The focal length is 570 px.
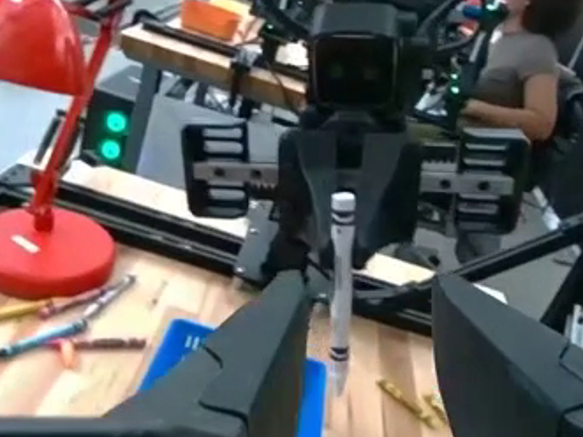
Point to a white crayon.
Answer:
(337, 279)

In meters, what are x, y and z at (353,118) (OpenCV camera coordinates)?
(0.034, -0.054, 0.309)

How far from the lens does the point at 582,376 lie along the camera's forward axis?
0.07m

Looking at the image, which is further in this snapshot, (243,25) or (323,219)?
(243,25)

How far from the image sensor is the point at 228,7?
206.9 centimetres

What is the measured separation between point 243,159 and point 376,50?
9.2 centimetres

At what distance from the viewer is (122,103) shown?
215.3cm

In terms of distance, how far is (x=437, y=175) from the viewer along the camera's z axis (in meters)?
0.30

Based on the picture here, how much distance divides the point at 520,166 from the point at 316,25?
0.431 ft

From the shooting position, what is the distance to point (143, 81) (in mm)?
1741

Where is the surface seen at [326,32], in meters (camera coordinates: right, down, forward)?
(0.018, -0.095, 0.289)

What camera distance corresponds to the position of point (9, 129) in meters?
2.92

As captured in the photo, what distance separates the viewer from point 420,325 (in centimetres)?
75.0

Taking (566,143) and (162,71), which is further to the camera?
(566,143)

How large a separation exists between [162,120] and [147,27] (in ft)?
1.12

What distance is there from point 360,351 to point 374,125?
433 mm

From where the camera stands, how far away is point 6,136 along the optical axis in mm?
2850

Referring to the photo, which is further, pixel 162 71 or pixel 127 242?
pixel 162 71
